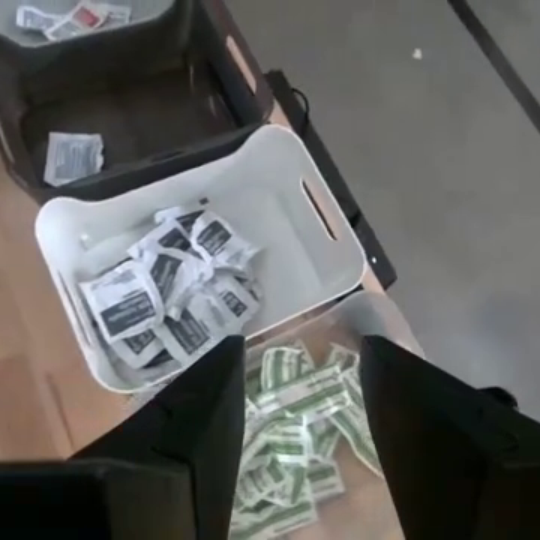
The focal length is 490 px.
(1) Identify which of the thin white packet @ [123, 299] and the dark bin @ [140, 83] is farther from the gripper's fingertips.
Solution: the dark bin
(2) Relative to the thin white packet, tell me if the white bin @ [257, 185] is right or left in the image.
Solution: right
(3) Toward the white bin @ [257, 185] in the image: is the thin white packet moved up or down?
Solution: up
